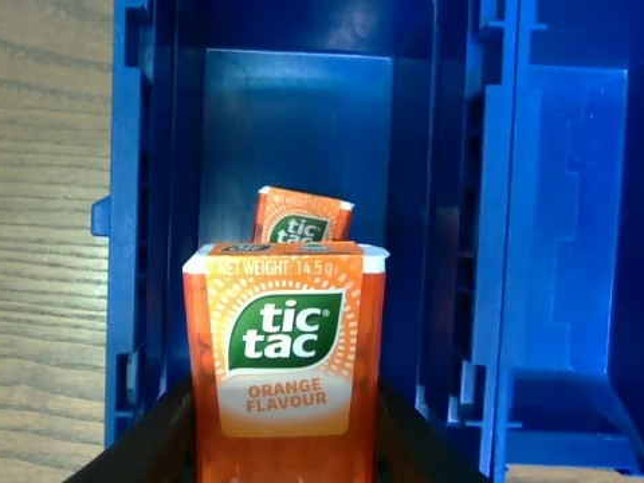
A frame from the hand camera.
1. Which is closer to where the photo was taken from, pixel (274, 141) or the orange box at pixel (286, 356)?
the orange box at pixel (286, 356)
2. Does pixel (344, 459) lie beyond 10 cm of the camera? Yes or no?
no
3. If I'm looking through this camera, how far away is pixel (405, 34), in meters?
approximately 0.164 m
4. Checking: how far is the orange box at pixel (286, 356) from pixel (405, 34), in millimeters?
approximately 134 mm
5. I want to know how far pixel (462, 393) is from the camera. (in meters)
approximately 0.118 m
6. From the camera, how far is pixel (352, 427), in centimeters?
approximately 8.3 cm
